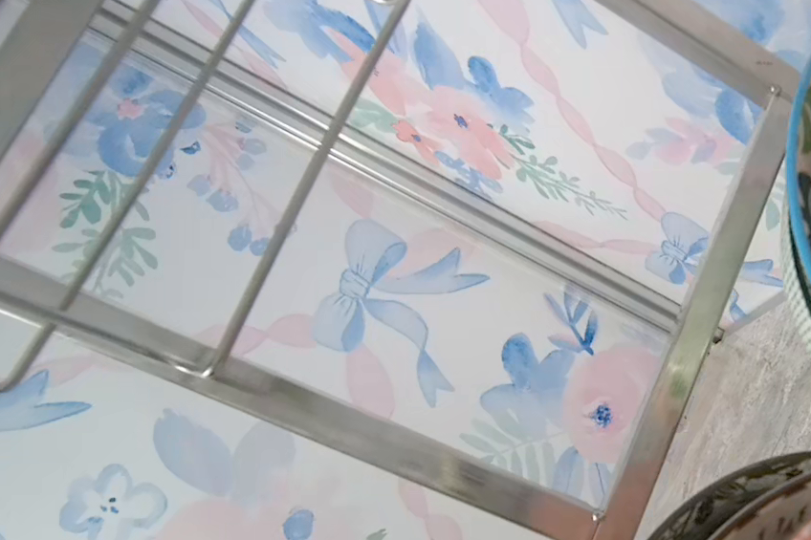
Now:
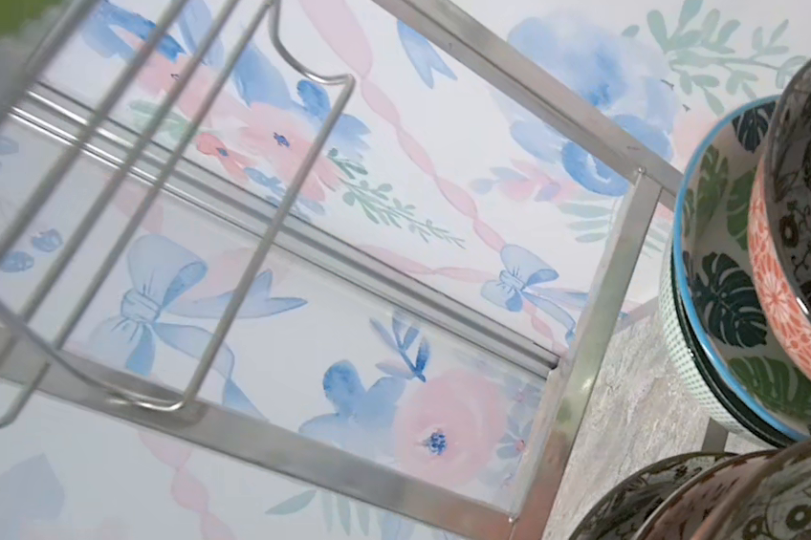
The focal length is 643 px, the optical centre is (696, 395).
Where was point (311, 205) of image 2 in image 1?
[490, 183]
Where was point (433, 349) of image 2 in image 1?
[601, 322]
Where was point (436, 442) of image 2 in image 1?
[602, 414]
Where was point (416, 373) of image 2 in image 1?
[585, 346]
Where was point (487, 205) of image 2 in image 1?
[645, 170]
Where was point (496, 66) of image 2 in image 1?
out of view
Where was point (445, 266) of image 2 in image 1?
[611, 238]
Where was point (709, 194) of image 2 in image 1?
out of view
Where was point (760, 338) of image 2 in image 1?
out of view
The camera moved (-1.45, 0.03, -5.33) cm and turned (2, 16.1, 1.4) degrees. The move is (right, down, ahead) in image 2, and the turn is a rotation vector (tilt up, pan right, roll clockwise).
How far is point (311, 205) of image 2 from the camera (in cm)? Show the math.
Match in image 1: (490, 183)
Lens distortion: small, but non-square pixels can throw off triangulation
Depth ~ 67.3 cm
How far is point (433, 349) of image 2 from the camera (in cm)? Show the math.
Match in image 1: (601, 322)
Lens distortion: small
With the camera's turn undone = (601, 322) rotated by (-2, -16.1, -1.4) degrees = (402, 344)
Disparity in x = 402 - 433 = -31 px
Pixels from centre = 402 - 696 = -294 px
Depth = (focal length * move right - pixels from centre * move ahead) / disparity = (643 * (-1.45) - (-294) * (-5.33)) / (-31) = (-932.35 - 1567.02) / (-31) = -2499.37 / (-31) = 80.6 cm
